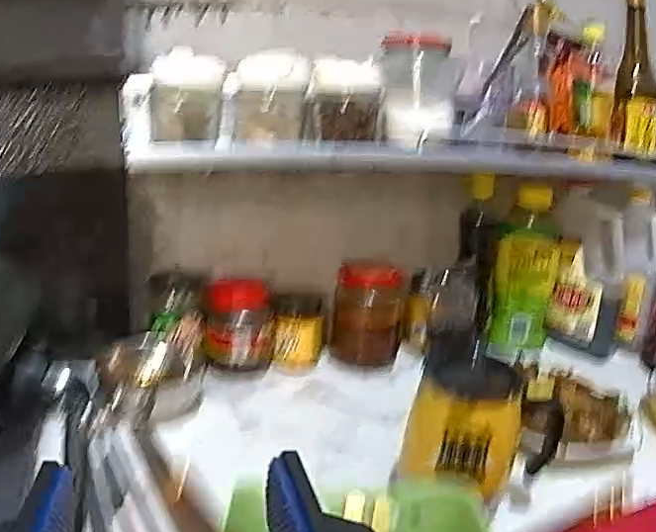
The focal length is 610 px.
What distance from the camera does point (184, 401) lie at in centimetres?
64.7

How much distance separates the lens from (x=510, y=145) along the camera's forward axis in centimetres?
75.1

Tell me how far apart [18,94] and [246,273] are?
14.45 inches

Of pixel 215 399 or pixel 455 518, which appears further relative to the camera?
pixel 215 399

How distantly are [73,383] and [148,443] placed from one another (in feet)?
0.439

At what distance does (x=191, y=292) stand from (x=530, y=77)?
53.0cm

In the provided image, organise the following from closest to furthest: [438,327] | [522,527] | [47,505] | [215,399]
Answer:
[47,505] → [522,527] → [215,399] → [438,327]

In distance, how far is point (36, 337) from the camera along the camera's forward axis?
0.711 m

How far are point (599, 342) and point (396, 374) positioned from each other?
34.1 cm

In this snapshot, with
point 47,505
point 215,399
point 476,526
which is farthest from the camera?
point 215,399

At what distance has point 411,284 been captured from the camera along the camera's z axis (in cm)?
86.0

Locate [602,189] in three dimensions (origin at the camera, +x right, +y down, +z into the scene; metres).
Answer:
(0.438, -0.126, 0.891)

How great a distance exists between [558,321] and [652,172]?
0.272 meters

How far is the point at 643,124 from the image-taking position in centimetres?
79.8

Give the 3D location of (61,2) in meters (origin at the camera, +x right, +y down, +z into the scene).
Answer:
(-0.278, -0.306, 0.593)

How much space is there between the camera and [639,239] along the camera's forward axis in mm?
886

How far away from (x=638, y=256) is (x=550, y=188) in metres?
0.194

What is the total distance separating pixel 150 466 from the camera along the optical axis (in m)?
0.547

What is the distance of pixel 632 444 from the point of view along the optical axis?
0.645 metres

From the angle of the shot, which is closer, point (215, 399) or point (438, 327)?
point (215, 399)

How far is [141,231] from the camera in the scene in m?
0.730

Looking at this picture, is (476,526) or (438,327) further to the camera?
(438,327)

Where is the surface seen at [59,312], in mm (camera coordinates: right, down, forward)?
(-336, 57, 714)
